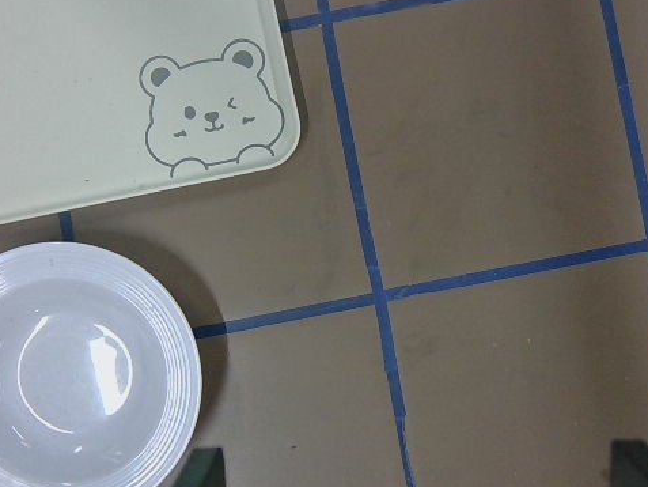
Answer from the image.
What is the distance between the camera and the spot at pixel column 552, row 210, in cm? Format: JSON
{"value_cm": 52.2}

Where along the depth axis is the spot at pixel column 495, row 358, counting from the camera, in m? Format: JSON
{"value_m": 0.528}

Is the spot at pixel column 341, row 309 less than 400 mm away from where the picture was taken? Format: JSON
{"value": false}

